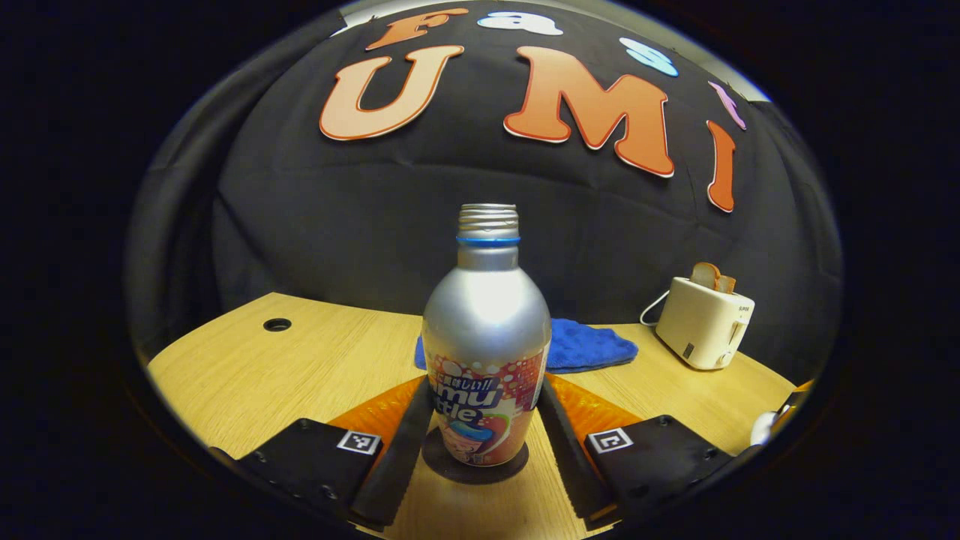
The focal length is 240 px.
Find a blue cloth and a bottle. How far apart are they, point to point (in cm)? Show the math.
Blue cloth: at (588, 349), depth ≈ 29.8 cm
Bottle: at (484, 332), depth ≈ 8.8 cm
Offset in the image plane ≈ 17.8 cm
Depth offset = 29.8 - 8.8 = 21.0 cm
Distance = √(offset in the image plane² + depth offset²) = √(17.8² + 21.0²) = 27.5 cm
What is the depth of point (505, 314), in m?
0.091
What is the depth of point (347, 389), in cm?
19.6
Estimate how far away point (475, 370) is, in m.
0.090
